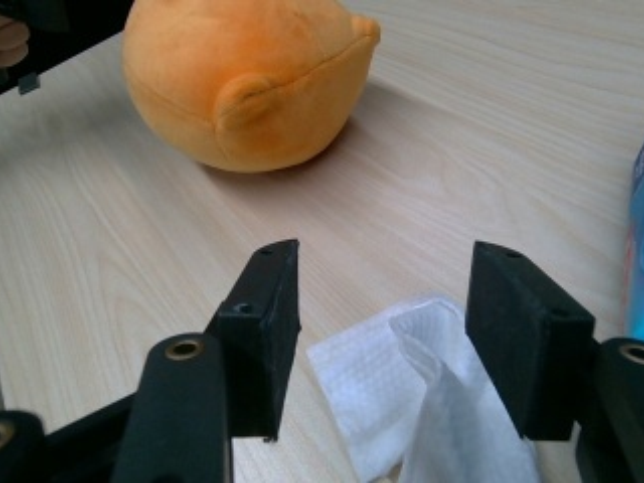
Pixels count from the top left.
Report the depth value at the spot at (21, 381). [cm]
22.2
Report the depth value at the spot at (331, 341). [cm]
17.7
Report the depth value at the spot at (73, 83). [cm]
45.4
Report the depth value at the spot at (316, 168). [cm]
26.6
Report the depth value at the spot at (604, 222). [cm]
18.8
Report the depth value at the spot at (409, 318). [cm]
16.4
